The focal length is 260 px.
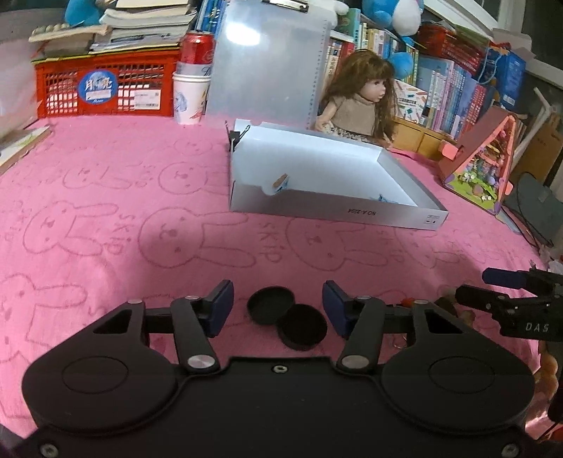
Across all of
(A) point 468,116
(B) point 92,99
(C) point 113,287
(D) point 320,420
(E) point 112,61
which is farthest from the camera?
(A) point 468,116

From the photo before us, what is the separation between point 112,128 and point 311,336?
0.461 m

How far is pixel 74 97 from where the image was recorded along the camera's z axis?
0.399 metres

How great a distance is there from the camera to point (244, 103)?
465mm

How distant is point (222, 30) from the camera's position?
40.5cm

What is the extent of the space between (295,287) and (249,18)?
50.1 centimetres

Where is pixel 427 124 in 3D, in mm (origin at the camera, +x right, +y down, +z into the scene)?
(408, -270, 610)

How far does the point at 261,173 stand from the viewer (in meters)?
0.338

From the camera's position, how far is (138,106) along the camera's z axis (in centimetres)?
45.4

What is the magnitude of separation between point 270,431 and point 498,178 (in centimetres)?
67.4

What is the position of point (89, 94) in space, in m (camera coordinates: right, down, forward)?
(-0.413, -0.277, 0.408)

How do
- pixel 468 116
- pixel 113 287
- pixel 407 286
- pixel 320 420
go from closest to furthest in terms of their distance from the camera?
1. pixel 320 420
2. pixel 113 287
3. pixel 407 286
4. pixel 468 116

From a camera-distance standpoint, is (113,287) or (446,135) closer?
(113,287)

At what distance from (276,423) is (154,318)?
6.4 cm

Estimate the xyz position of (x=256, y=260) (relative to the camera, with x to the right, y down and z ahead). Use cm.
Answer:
(-2.0, 3.2, 22.0)

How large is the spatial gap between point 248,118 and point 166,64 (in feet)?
0.675

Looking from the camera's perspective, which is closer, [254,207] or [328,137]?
[254,207]

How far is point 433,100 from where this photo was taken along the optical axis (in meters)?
0.575

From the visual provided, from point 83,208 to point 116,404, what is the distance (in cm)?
24.6

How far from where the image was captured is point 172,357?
135mm

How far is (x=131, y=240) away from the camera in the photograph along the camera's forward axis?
20.1cm

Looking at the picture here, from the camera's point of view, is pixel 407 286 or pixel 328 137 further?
pixel 328 137

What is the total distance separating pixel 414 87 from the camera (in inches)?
21.59
